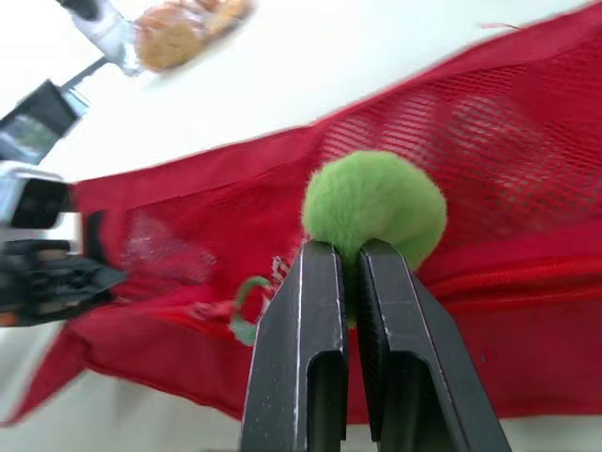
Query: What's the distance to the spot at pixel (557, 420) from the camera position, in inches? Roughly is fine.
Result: around 4 in
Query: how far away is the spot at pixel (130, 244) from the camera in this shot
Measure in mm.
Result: around 238 mm
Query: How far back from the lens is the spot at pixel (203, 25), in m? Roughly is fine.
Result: around 0.50 m
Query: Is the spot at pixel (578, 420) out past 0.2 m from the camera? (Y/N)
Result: N
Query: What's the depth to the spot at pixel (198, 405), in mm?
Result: around 173 mm
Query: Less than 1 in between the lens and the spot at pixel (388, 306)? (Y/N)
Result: N
